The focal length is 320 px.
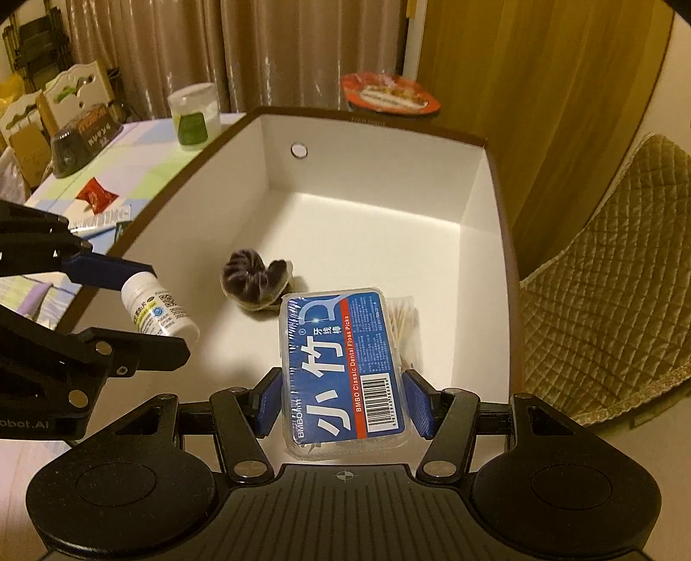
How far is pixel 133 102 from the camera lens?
48.85 inches

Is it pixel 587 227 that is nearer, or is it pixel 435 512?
pixel 435 512

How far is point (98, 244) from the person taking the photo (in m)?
0.331

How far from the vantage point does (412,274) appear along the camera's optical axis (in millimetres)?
308

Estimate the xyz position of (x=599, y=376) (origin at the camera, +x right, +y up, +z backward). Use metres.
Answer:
(0.452, -0.137, -0.431)

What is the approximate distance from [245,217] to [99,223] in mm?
226

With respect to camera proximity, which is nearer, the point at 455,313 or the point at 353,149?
the point at 455,313

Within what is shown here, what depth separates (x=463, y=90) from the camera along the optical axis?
46.9 cm

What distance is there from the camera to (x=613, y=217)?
0.449 meters

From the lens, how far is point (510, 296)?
0.528 ft

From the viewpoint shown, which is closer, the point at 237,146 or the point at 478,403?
the point at 478,403

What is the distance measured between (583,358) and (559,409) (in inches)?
4.40

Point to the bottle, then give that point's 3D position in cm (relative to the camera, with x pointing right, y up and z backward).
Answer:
[158, 313], at (-9.0, -0.7, -13.7)

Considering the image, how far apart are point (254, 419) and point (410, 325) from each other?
0.182m

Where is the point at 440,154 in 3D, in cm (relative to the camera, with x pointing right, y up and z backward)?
(9.5, 14.5, -29.1)

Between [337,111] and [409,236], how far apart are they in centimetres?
15.3

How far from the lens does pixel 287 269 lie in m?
0.264

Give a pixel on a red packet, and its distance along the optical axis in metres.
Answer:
(96,194), 0.360 metres

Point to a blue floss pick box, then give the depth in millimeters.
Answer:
(343, 367), 130 millimeters

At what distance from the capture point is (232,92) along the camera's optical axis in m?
1.234
